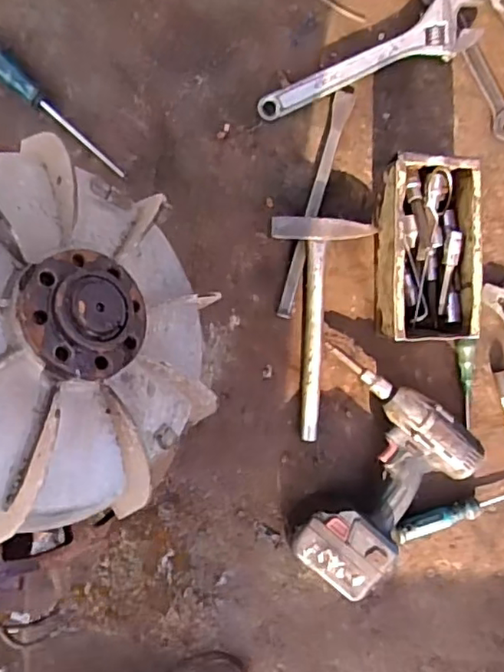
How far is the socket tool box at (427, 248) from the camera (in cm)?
73.0
